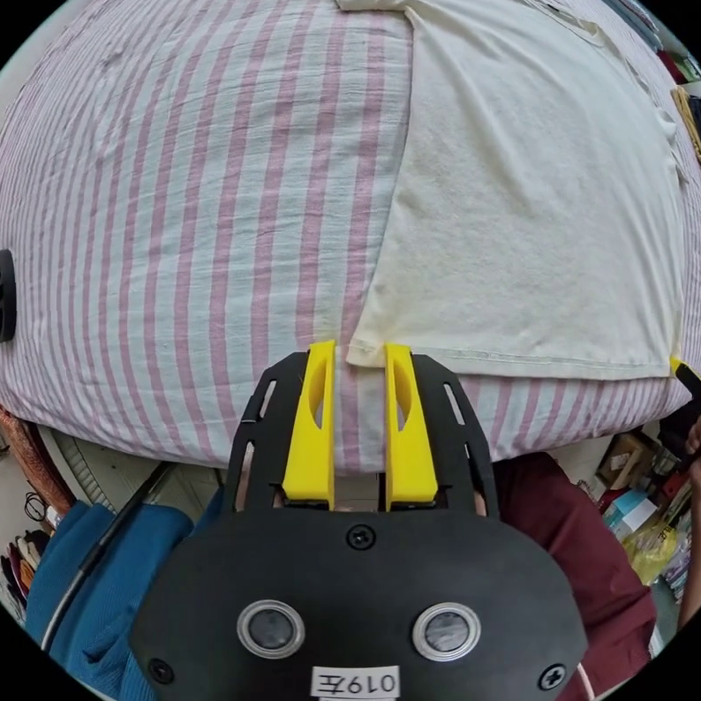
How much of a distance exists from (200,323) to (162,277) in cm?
6.3

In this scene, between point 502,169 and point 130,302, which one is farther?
point 130,302

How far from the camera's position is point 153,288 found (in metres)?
0.19

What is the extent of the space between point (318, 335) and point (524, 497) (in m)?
0.47

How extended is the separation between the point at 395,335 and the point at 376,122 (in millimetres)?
190

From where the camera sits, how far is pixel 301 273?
19.7 centimetres

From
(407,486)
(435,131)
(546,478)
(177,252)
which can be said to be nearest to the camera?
(407,486)

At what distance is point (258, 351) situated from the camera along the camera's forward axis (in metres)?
0.21

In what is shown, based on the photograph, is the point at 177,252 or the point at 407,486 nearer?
the point at 407,486

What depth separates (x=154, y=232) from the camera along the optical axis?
0.18 m

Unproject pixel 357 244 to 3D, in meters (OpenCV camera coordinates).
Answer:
(0.005, -0.087, 0.192)

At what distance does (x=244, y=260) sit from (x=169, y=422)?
0.640 feet

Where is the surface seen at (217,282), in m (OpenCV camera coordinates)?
(-0.117, -0.059, 0.196)

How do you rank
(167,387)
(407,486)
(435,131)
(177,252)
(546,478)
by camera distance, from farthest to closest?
(546,478) > (167,387) > (177,252) > (435,131) > (407,486)

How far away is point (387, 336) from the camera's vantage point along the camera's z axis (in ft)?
0.68

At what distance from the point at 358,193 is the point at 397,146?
0.06 meters

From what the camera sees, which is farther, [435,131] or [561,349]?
[561,349]

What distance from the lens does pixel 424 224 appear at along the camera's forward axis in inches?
7.25

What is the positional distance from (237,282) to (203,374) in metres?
0.09

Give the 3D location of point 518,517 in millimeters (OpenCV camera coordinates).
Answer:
(302, 303, 327)

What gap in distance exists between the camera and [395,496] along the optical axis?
2.49 inches

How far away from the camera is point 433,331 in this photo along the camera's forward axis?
8.16 inches

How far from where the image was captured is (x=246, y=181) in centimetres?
17.6
